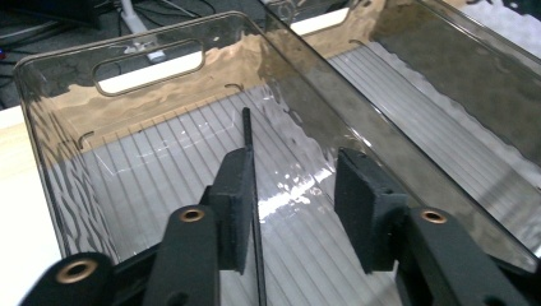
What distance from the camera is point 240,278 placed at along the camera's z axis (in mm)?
181

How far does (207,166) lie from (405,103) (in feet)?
0.71

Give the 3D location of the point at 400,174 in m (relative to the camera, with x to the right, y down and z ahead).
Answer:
(0.084, 0.014, 0.178)

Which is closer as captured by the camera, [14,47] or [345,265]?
[345,265]

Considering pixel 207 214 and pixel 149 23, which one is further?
pixel 149 23

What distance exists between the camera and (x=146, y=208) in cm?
19.8

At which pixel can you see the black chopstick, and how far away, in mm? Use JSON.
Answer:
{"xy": [248, 137], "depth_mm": 242}

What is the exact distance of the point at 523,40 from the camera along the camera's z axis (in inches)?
13.86

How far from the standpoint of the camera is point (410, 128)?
27.5 centimetres

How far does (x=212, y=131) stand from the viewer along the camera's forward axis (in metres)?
0.24

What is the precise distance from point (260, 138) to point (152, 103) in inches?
3.81

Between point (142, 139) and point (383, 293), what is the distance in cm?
21.6

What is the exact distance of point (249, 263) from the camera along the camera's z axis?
187 mm

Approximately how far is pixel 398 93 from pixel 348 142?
0.17 m

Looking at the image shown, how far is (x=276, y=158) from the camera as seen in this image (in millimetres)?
234

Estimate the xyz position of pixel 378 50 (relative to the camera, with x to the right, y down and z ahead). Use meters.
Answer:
(0.133, -0.127, 0.340)

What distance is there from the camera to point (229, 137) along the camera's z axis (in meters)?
0.24

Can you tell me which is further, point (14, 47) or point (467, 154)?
point (14, 47)
